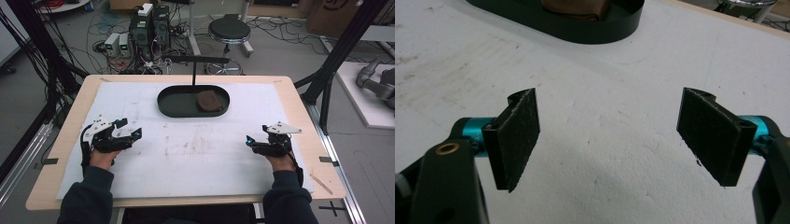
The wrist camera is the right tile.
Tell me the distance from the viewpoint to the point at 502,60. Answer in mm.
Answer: approx. 223 mm
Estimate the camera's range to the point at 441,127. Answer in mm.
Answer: approx. 165 mm
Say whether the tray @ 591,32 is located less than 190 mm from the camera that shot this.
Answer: no
